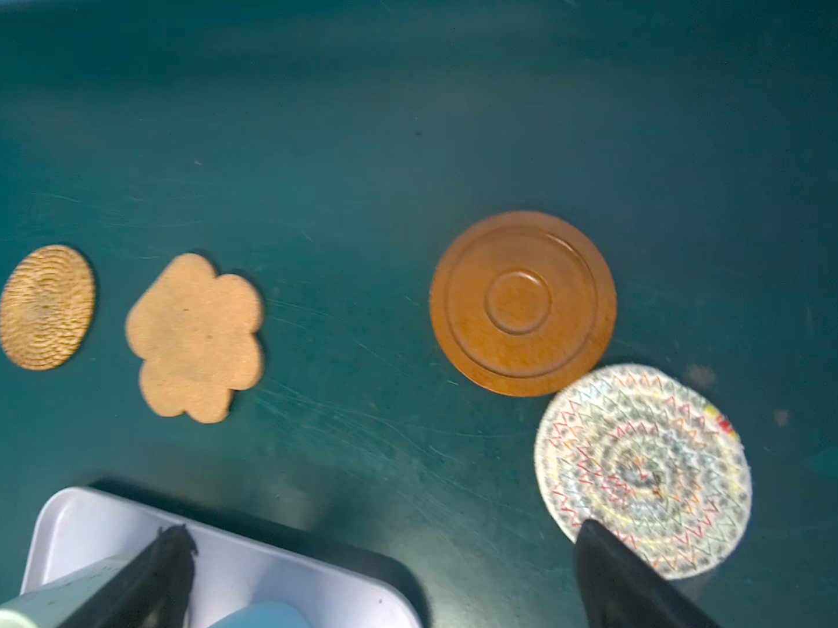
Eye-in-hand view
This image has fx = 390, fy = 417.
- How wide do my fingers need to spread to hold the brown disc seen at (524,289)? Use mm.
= 109
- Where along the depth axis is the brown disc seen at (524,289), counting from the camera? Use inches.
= 9.8
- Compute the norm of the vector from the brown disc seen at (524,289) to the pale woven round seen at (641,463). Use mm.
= 112
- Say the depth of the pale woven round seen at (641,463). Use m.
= 0.219
